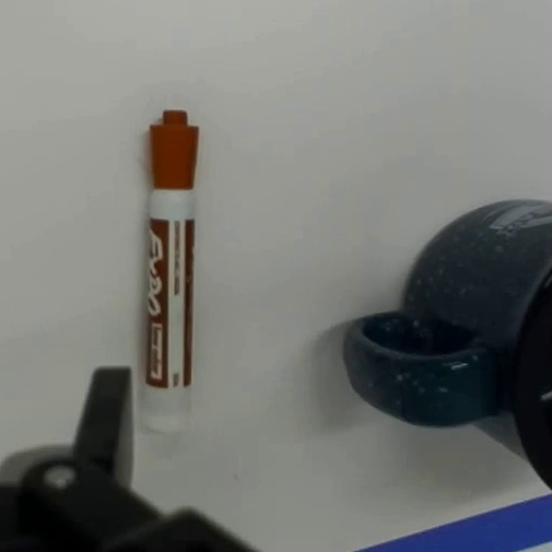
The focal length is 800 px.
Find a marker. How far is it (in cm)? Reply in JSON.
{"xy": [172, 132], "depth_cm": 29.7}
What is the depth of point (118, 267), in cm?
31.7
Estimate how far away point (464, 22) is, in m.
0.320
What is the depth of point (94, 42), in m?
0.298
